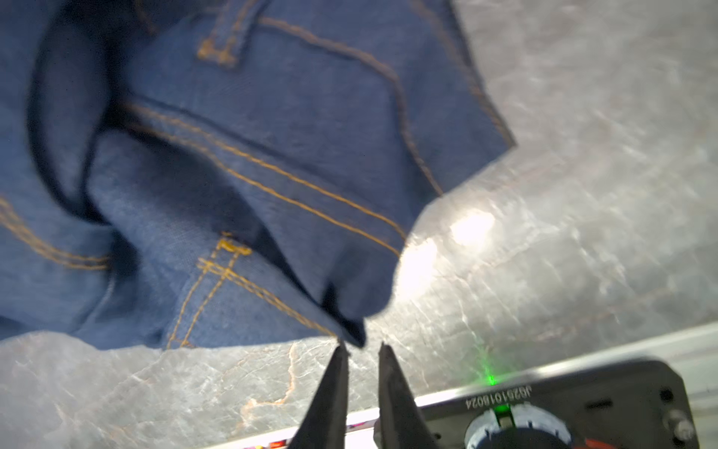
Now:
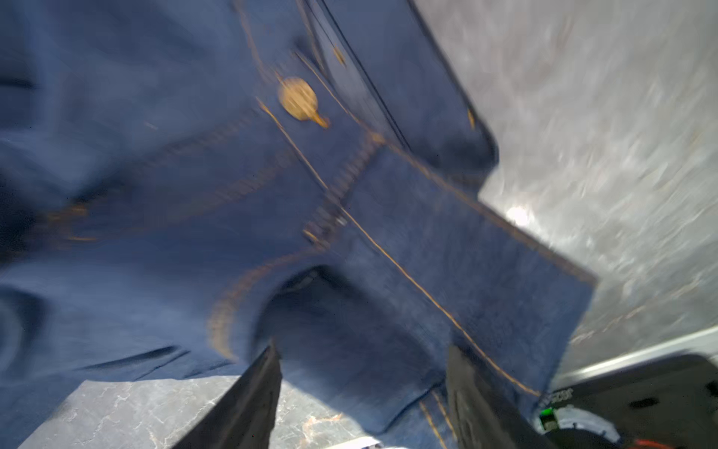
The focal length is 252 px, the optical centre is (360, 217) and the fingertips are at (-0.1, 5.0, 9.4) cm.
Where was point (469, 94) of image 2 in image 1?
[469, 39]
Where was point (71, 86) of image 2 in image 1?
out of view
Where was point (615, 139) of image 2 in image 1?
[621, 124]
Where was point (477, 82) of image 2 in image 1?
[484, 29]
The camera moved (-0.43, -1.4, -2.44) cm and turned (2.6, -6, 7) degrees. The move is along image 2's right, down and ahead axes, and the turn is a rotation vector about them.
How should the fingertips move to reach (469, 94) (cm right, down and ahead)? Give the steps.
Match in image 1: (469, 39)
Lens distortion: small
Corrected for the turn = (469, 39) rotated by (-2.6, 6, -7) degrees = (475, 34)
Shift in y = 34 - 94 = -60 px
Pixels from centre = 34 - 217 = -183 px
Depth = (focal length * move down - pixels from centre * move ahead) / shift = (252 * (-1.4) - (-183) * (-2.44)) / (-60) = (-352.8 - 446.52) / (-60) = -799.32 / (-60) = 13.3 cm
Right of the camera ≈ 5.7 cm
Down from the camera ≈ -6.1 cm
From the fingertips = (right, down, depth) - fingertips = (5.7, -6.1, 13.3) - (-0.1, 5.0, 9.4) = (5.8, -11.1, 3.9) cm
Would the fingertips close on that exact spot? no
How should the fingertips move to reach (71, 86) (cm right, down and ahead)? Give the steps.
Match in image 1: out of view, so can't triangulate
Estimated depth ≈ 15.7 cm
Right of the camera ≈ -18.1 cm
Down from the camera ≈ -7.6 cm
From the fingertips = (right, down, depth) - fingertips = (-18.1, -7.6, 15.7) - (-0.1, 5.0, 9.4) = (-18.0, -12.6, 6.3) cm
Would the fingertips close on that exact spot? no
